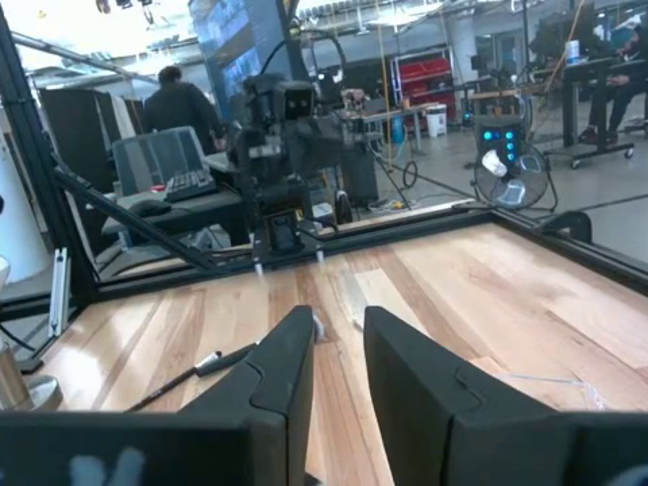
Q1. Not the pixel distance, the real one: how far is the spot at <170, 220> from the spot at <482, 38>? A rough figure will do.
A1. The distance is about 424 centimetres.

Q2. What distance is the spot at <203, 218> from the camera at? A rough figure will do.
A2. Somewhere near 109 centimetres.

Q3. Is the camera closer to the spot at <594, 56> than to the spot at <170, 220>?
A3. No

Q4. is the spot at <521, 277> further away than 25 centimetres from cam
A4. Yes

